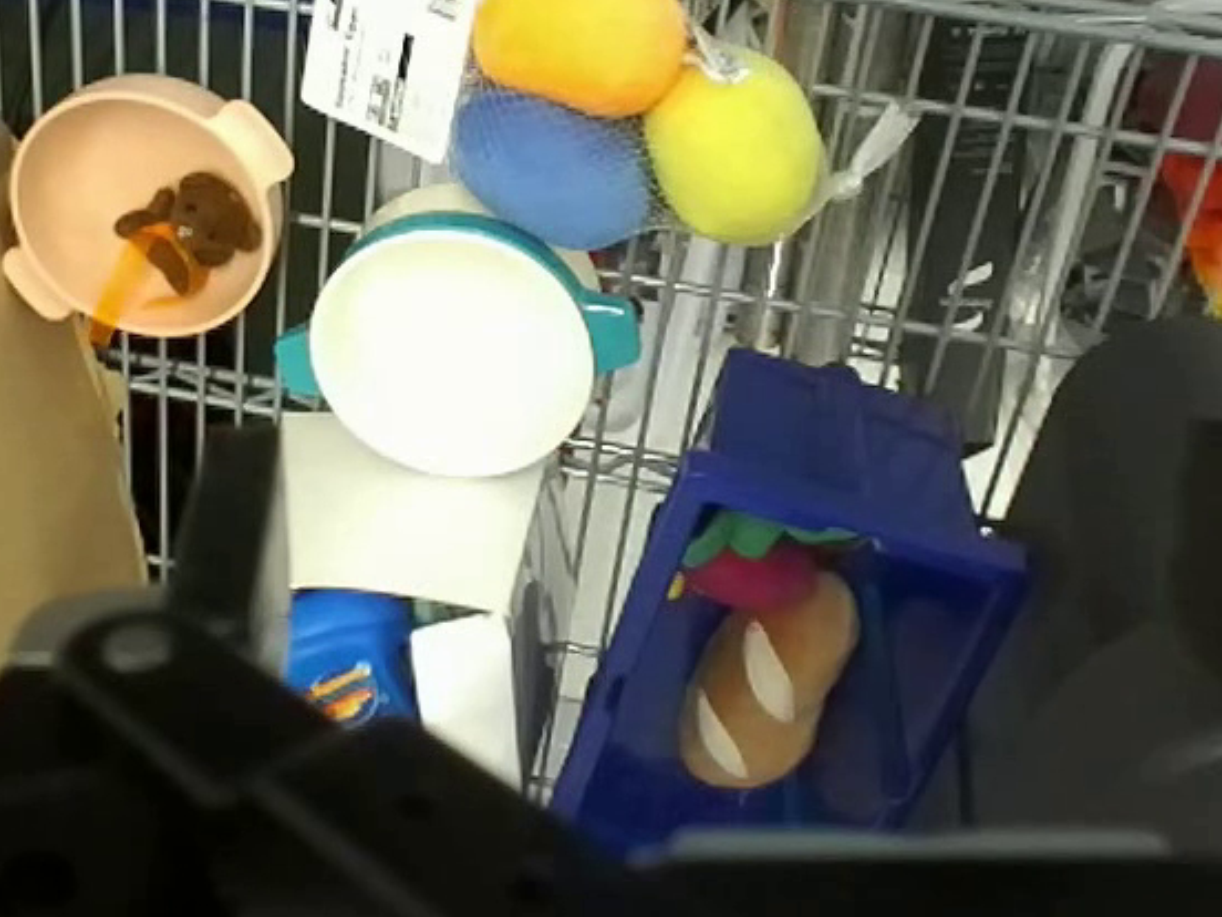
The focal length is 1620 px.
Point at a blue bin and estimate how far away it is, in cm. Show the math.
Location: (835, 455)
Edges: (637, 570), (964, 711)
Apparent size = √((964 − 637)² + (711 − 570)²) = 356 px
Actual size ≈ 13.4 cm
Distance from the camera = focal length × actual size / apparent size = 1620 × 13.4 / 356 = 61.0 cm
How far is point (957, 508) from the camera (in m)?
0.63
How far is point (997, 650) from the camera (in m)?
0.61
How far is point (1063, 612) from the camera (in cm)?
57.5
